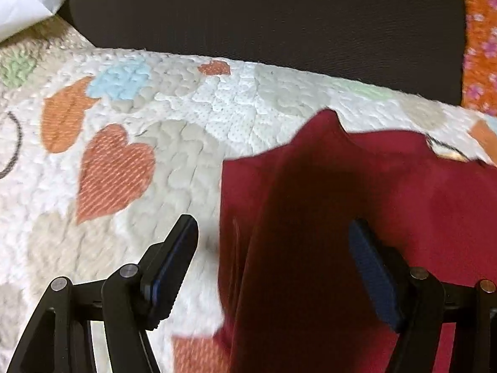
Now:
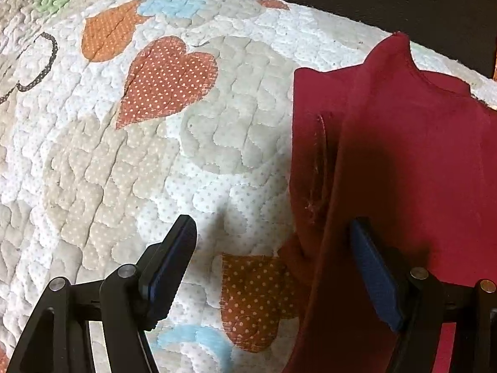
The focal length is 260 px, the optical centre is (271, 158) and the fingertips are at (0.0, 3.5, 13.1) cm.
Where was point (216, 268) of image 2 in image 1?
[167, 345]
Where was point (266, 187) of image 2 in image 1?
[201, 279]
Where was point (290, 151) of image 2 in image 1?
[218, 246]
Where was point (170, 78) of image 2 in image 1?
[115, 173]
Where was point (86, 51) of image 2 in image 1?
[45, 140]
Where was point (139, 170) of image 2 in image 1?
[99, 263]
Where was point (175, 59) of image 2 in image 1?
[119, 152]
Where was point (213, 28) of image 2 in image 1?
[152, 112]
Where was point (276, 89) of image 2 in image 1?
[209, 180]
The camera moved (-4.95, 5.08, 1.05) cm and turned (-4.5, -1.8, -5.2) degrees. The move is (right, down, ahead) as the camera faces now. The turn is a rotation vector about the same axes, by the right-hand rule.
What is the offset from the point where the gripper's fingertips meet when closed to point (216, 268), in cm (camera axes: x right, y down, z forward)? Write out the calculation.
Same point in image 1: (167, 345)
Lens distortion: too large to triangulate
Depth ≈ 14.2 cm
Right of the camera ≈ -3.3 cm
Down from the camera ≈ 6.5 cm
Offset = (right, down, depth) − fingertips = (-3.3, 6.5, 14.2) − (0.0, 3.5, 13.1) = (-3.3, 3.0, 1.1) cm
Would the fingertips close on that exact spot? no
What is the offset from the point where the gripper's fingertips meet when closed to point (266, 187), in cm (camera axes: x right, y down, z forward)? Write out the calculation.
Same point in image 1: (201, 279)
Lens distortion: too large to triangulate
Depth ≈ 16.7 cm
Right of the camera = (x − centre x) × depth / focal length = (266 − 271) × 16.7 / 260 = -0.3 cm
Down from the camera = (y − centre y) × depth / focal length = (187 − 158) × 16.7 / 260 = 1.9 cm
Offset = (right, down, depth) − fingertips = (-0.3, 1.9, 16.7) − (0.0, 3.5, 13.1) = (-0.3, -1.6, 3.6) cm
Would the fingertips close on that exact spot? no
